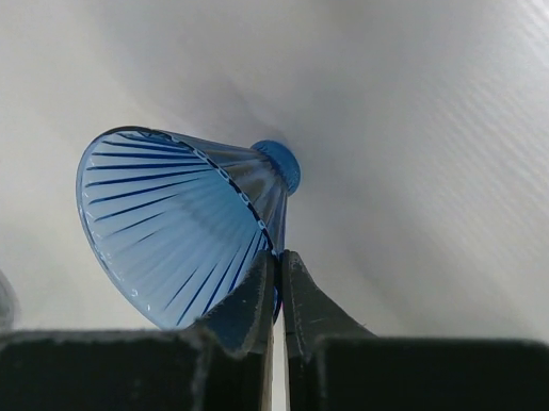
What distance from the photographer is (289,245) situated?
233 millimetres

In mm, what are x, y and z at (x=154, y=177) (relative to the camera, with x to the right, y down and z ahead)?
(-54, -13, 188)

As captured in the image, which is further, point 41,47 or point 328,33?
point 41,47

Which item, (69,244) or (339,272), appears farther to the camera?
(69,244)

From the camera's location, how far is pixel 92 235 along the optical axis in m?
0.178

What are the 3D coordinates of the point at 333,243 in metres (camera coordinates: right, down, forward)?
(0.031, 0.020, 0.222)

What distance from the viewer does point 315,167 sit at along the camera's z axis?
0.675 feet

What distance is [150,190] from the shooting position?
19.0 cm

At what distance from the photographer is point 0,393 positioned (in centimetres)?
3.1

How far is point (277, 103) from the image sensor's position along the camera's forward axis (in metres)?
0.199

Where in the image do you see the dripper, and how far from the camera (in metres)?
(177,226), 0.198 metres

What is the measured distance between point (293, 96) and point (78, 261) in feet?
0.762

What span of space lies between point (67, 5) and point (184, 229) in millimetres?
142

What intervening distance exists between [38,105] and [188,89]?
4.86 inches

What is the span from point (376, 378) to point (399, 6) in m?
0.163

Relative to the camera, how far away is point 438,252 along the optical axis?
0.200m

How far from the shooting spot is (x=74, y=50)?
240 mm

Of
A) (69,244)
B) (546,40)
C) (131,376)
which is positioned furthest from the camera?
(69,244)
